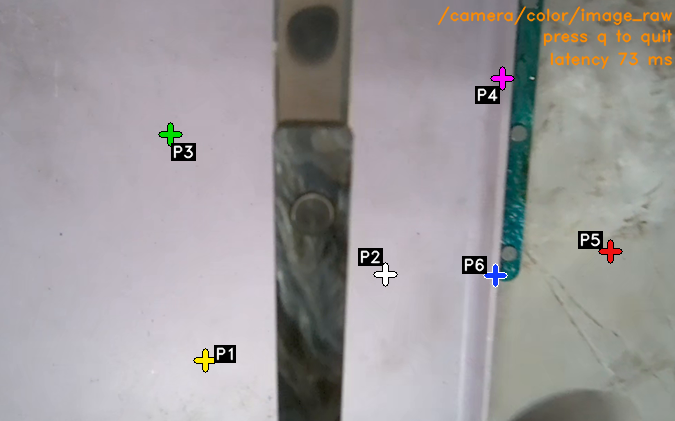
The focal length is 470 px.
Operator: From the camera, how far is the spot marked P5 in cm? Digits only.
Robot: 20.4
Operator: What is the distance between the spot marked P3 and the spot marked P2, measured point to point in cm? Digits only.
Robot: 10.9
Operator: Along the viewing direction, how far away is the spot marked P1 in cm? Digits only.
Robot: 21.7
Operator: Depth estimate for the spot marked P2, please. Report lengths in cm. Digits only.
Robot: 20.6
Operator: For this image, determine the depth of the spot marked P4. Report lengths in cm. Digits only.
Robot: 18.6
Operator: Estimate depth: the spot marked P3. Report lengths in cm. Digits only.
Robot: 19.6
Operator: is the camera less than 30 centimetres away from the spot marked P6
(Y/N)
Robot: Y.
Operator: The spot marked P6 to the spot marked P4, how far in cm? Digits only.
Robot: 7.6
